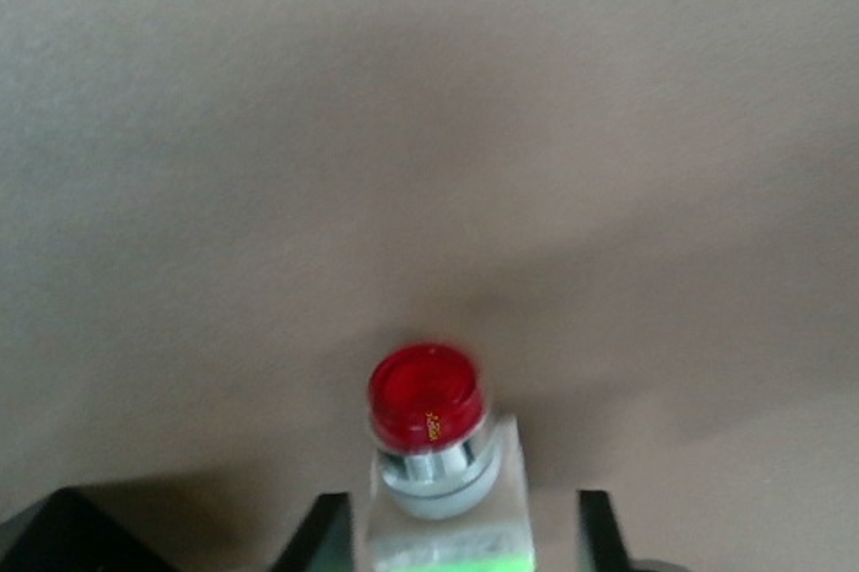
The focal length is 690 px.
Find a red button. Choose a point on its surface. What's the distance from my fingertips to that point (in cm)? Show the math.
Where the fingertips would meet: pixel (465, 527), depth ≈ 16.4 cm
Red button: pixel (425, 401), depth ≈ 15.0 cm
Ahead = object depth - fingertip depth = 15.0 - 16.4 = -1.4 cm
Right of the fingertips ≈ -0.8 cm
Down from the fingertips ≈ -3.3 cm
Straight-line distance = sqrt(ahead^2 + right^2 + down^2) = sqrt((-1.4)^2 + (-0.8)^2 + (-3.3)^2) = 3.7 cm
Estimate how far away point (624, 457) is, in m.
0.192
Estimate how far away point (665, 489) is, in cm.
19.8
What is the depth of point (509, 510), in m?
0.162
